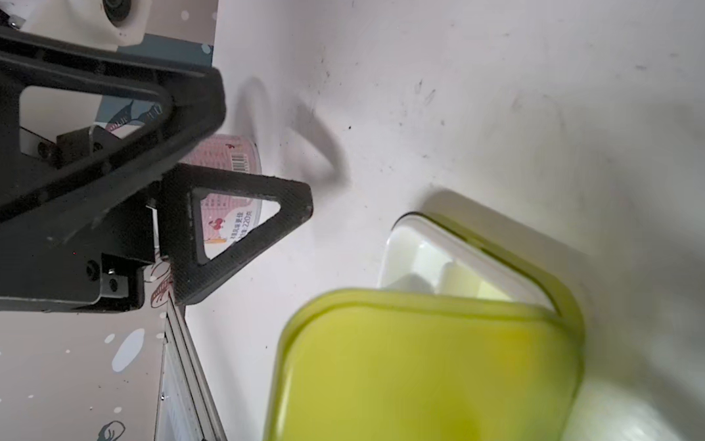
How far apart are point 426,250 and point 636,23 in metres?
0.08

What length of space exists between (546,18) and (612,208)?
5.1 centimetres

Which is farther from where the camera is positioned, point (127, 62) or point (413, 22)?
point (413, 22)

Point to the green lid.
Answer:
(401,410)

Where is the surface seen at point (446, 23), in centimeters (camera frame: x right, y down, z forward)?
(3.1, -6.3, 15.5)

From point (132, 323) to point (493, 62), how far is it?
0.53 metres

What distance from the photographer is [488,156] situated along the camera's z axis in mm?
143

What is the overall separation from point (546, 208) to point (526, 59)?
4.0 centimetres

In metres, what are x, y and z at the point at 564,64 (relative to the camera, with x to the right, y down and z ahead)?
(0.055, -0.038, 0.122)

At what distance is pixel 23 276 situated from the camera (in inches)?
4.86

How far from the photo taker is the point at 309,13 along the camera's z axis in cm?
23.4

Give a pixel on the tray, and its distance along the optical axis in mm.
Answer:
[426,255], 155 mm

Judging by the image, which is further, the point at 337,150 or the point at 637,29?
the point at 337,150

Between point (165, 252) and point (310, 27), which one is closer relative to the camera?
point (165, 252)

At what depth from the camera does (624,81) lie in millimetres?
111

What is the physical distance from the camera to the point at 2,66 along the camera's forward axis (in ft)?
0.35

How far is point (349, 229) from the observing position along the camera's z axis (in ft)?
0.68

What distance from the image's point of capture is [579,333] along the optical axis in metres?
0.12

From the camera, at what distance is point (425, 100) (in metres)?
0.16
